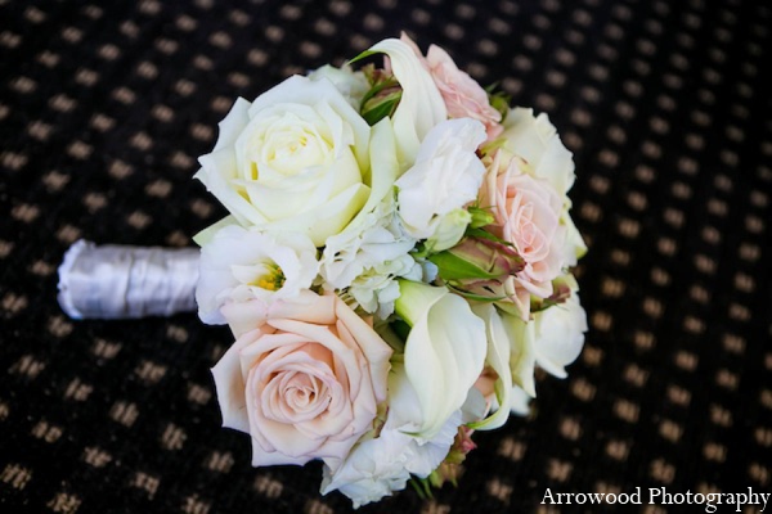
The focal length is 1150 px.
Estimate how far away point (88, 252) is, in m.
0.724
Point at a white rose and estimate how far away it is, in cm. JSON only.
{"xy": [291, 161], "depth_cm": 52.7}
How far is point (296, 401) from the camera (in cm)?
53.2
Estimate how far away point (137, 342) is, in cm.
72.9
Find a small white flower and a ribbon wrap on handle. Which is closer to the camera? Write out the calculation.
Small white flower: pixel (393, 449), depth ≈ 55.0 cm
Ribbon wrap on handle: pixel (128, 282), depth ≈ 71.6 cm
Compare the depths: 55.0 < 71.6
Answer: small white flower
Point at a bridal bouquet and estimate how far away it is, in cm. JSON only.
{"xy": [373, 267], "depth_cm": 54.2}
